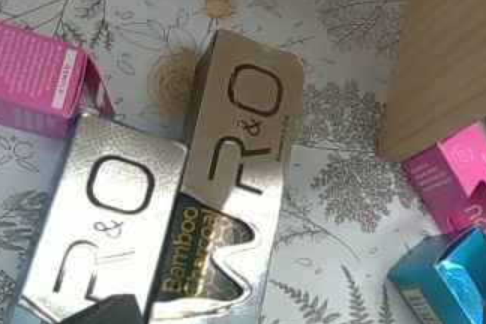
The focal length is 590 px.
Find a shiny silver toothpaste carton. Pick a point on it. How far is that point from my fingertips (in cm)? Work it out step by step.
Where the fingertips would meet: pixel (309, 310), depth ≈ 14.9 cm
Shiny silver toothpaste carton: pixel (248, 84), depth ≈ 27.1 cm
Ahead = object depth − fingertip depth = 27.1 − 14.9 = 12.2 cm
Right of the fingertips ≈ -2.9 cm
Down from the fingertips ≈ -8.9 cm
Total distance = √(ahead² + right² + down²) = √(12.2² + (-2.9)² + (-8.9)²) = 15.4 cm
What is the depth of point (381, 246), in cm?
33.7
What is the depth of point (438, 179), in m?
0.34
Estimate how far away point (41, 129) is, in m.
0.26
